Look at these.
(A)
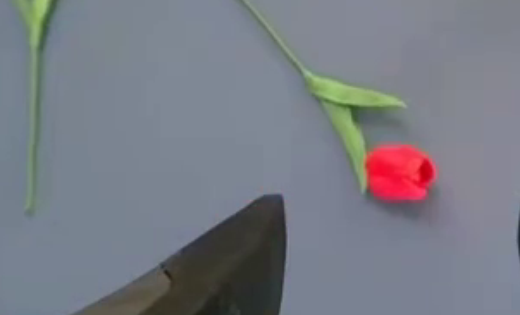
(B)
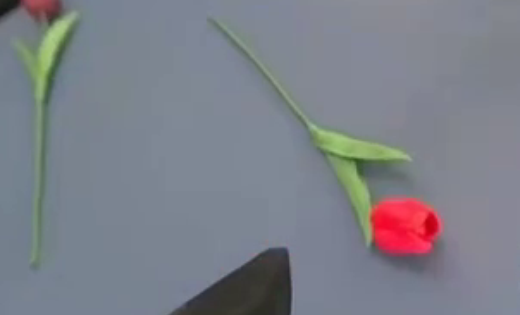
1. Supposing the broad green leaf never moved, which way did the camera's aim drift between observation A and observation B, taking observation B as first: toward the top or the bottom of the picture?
The bottom.
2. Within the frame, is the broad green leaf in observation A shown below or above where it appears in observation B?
Above.
